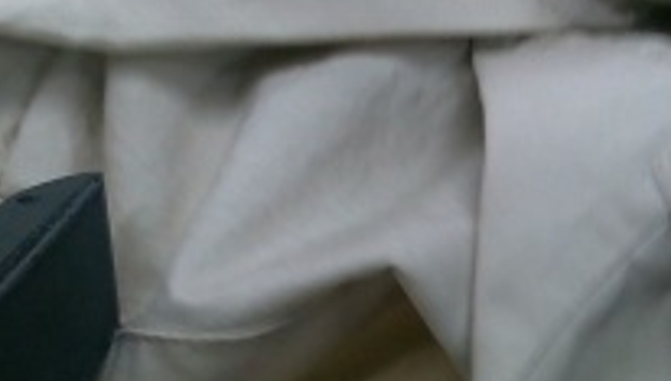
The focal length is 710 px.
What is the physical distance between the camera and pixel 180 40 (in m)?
0.099

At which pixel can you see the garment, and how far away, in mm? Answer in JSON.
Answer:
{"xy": [346, 151], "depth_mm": 98}

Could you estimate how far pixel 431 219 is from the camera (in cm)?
9.6

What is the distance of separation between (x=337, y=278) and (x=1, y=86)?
0.055 meters

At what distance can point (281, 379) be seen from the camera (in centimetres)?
9.8

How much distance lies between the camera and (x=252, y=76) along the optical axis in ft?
0.344

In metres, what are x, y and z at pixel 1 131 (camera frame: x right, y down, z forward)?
(-0.048, -0.008, 0.101)

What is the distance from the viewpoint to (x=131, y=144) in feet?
0.320

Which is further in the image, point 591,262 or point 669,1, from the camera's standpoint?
point 669,1

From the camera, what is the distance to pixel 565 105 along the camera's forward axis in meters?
0.098

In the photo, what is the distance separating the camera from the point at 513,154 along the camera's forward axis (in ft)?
0.313

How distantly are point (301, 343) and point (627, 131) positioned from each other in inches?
2.06

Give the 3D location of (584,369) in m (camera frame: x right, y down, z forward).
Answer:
(0.031, 0.022, 0.089)

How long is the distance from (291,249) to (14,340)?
0.115 feet

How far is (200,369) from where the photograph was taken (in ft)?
0.293
